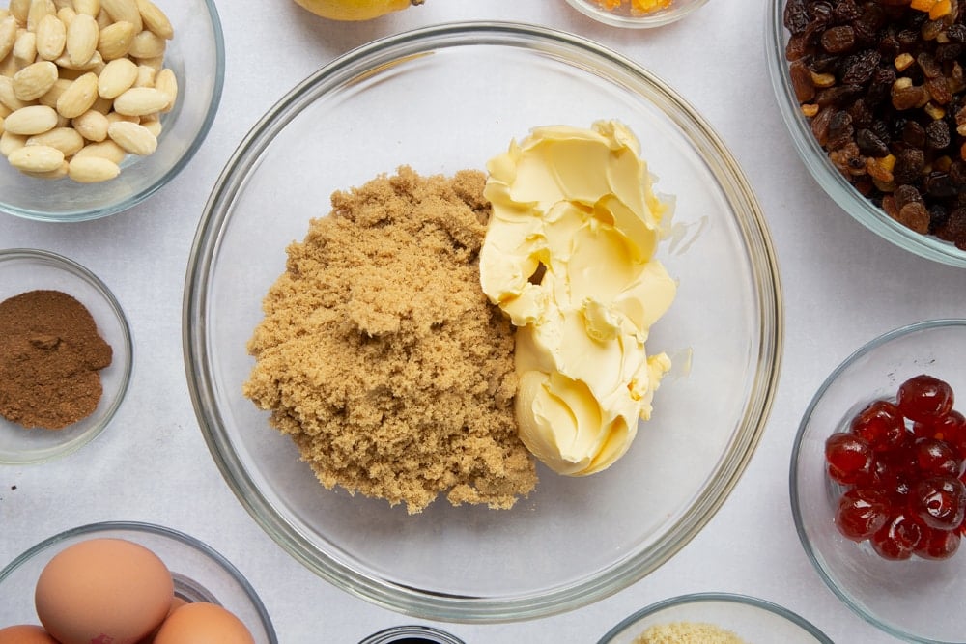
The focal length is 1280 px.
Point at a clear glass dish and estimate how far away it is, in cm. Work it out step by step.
Position in the image: (448, 143)
Edge pixels: (352, 51), (627, 582)
Apparent size = √((627 - 352)² + (582 - 51)²) = 598 px
Actual size ≈ 24.3 cm
Distance = focal length · actual size / apparent size = 1280 · 24.3 / 598 = 52.0 cm
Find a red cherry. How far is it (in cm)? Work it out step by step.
Position in the image: (924, 398)
Edge pixels: (895, 400), (953, 397)
Apparent size = √((953 - 895)² + (400 - 397)²) = 58 px
Actual size ≈ 2.4 cm
Distance = focal length · actual size / apparent size = 1280 · 2.4 / 58 = 53.0 cm
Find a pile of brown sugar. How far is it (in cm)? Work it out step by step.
Position in the image: (394, 349)
Edge pixels: (365, 183), (423, 508)
Apparent size = √((423 - 365)² + (508 - 183)²) = 330 px
Actual size ≈ 12.4 cm
Distance = focal length · actual size / apparent size = 1280 · 12.4 / 330 = 48.1 cm
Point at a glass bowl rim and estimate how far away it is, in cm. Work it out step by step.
Position in the image: (399, 591)
Edge pixels: (307, 79), (631, 581)
Apparent size = √((631 - 307)² + (581 - 79)²) = 597 px
Actual size ≈ 23.8 cm
Distance = focal length · actual size / apparent size = 1280 · 23.8 / 597 = 51.0 cm
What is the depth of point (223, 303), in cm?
51.7
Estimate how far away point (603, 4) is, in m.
0.535
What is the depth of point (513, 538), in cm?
51.3
